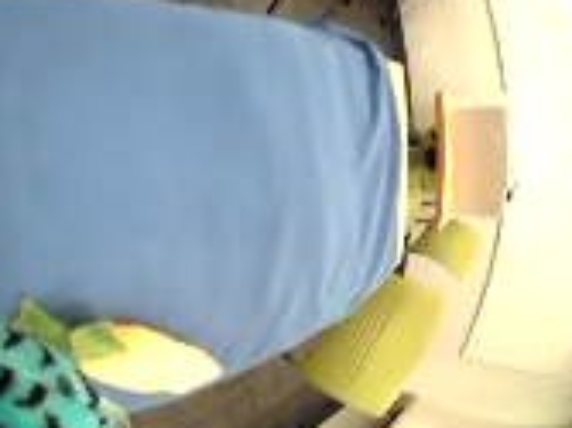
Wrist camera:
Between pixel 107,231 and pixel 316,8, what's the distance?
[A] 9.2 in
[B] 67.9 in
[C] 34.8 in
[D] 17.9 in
[B] 67.9 in
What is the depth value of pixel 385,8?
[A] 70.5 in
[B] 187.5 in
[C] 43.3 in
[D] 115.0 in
[A] 70.5 in
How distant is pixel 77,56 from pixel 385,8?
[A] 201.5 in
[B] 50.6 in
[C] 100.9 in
[C] 100.9 in
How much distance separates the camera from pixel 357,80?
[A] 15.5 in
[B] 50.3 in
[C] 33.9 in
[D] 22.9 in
[A] 15.5 in
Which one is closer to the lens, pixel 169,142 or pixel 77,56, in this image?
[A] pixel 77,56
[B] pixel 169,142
[A] pixel 77,56
